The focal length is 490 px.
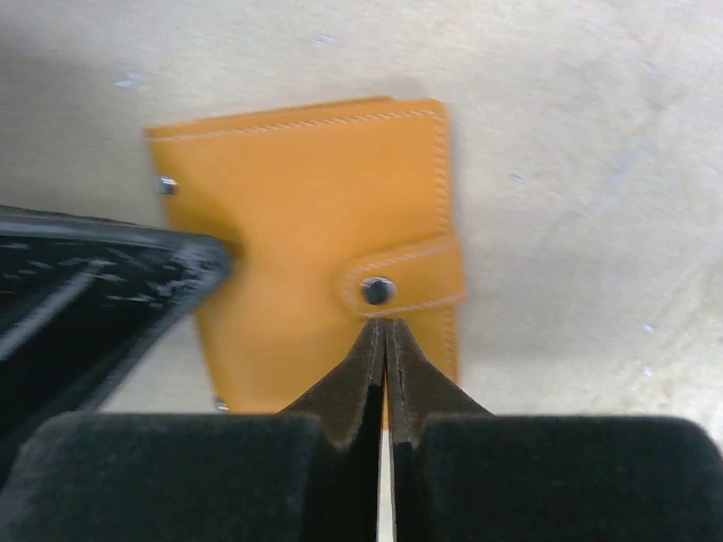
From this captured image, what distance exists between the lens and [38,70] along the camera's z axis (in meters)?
0.14

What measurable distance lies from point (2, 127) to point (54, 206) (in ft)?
0.08

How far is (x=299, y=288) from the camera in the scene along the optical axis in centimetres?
14.9

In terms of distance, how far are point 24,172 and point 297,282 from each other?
84 millimetres

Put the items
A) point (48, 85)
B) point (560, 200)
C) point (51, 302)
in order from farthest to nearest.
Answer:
point (560, 200), point (48, 85), point (51, 302)

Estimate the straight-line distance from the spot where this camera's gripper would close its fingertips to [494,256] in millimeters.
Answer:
46

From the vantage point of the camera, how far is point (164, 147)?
13.7 centimetres

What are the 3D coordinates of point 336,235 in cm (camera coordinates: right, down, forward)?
(-0.7, -1.0, 14.4)

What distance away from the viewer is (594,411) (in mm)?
187

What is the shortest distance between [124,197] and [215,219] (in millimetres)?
30

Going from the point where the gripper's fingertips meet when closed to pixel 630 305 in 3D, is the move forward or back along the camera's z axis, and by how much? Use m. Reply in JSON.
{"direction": "forward", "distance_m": 0.024}

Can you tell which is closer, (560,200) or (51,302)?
(51,302)

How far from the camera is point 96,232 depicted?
11.1 cm

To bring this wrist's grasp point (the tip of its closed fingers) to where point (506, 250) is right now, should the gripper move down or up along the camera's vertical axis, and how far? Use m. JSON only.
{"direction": "up", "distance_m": 0.025}

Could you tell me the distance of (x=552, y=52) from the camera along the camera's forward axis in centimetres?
14.4

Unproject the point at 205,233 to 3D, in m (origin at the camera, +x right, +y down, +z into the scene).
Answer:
(-0.045, -0.011, 0.144)

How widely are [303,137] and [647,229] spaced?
0.396ft

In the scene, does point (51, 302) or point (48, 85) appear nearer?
point (51, 302)

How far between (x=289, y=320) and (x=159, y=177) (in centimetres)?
5.5

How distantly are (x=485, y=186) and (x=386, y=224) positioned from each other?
0.04m

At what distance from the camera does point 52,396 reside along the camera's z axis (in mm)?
109

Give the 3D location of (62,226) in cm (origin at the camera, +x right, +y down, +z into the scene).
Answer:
(-6.2, -0.9, 10.6)

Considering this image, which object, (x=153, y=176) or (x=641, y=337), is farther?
(x=641, y=337)

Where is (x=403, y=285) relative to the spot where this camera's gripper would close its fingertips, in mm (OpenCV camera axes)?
(5, -13, -2)

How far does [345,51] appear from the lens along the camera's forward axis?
14.1 centimetres

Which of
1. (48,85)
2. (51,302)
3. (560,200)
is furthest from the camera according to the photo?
(560,200)

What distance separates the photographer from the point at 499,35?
0.14 m
